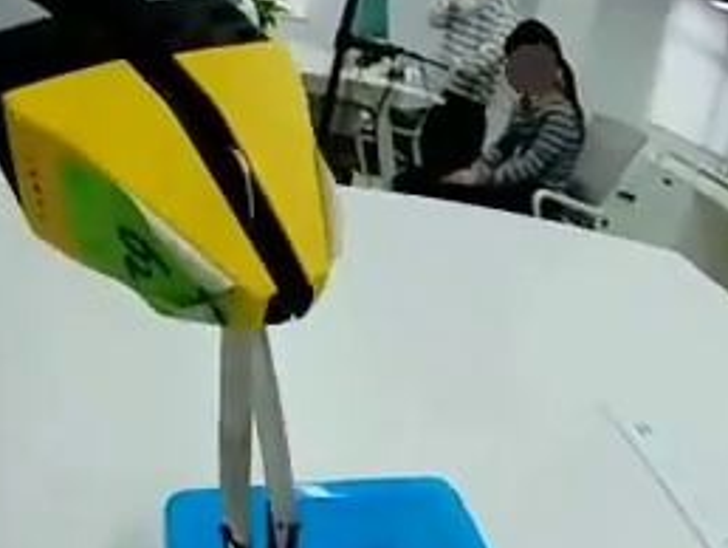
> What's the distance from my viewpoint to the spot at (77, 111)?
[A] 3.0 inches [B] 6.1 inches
[A]
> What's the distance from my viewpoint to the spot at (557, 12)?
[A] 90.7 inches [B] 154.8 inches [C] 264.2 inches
[B]
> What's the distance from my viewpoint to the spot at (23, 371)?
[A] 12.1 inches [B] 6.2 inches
[A]
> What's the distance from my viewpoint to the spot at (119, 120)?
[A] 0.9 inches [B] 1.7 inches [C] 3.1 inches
[C]
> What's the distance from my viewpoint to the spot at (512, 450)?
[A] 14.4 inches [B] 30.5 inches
[A]
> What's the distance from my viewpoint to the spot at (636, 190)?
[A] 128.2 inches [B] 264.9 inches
[A]
